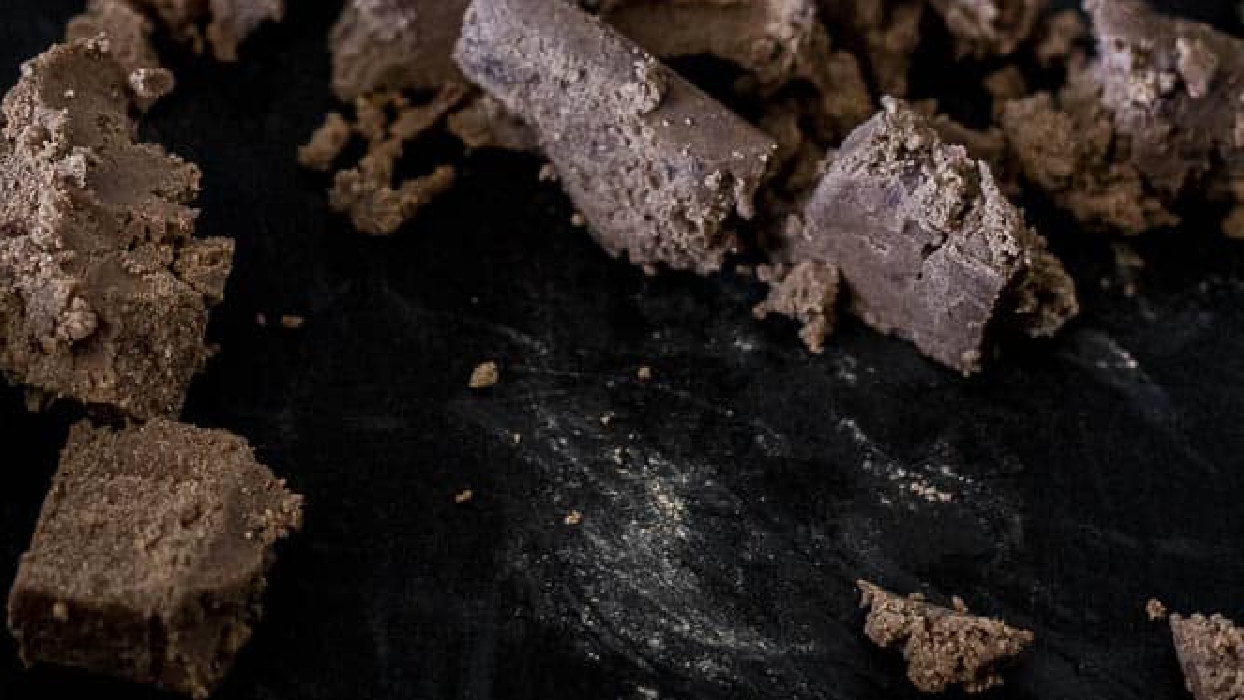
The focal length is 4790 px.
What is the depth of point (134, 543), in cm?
37.1
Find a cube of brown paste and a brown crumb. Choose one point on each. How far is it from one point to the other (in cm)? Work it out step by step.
Cube of brown paste: at (66, 246), depth ≈ 38.5 cm
Brown crumb: at (940, 639), depth ≈ 37.6 cm
Difference in the image plane ≈ 7.5 cm
Depth difference = 38.5 - 37.6 = 0.9 cm
Distance = √(difference in the image plane² + depth difference²) = √(7.5² + 0.9²) = 7.6 cm
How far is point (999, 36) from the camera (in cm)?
41.4
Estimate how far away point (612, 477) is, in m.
0.39
